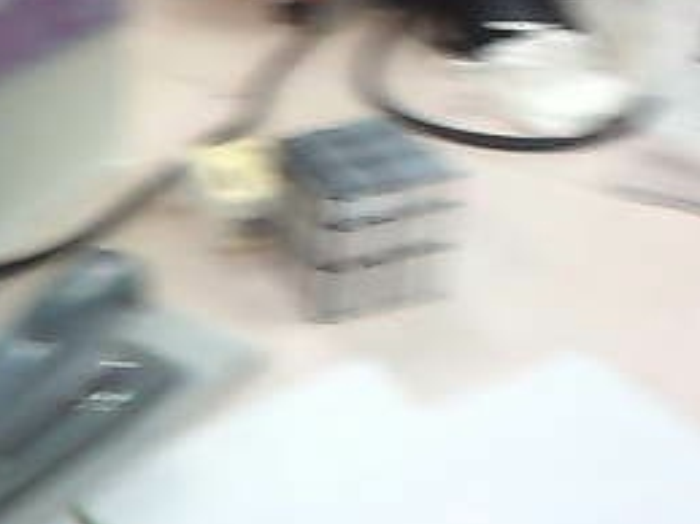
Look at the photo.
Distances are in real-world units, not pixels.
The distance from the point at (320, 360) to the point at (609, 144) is 9.4 inches.
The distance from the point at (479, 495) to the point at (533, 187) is 8.6 inches.
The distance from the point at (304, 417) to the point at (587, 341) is 4.8 inches.
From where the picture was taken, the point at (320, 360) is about 18.5 inches away.
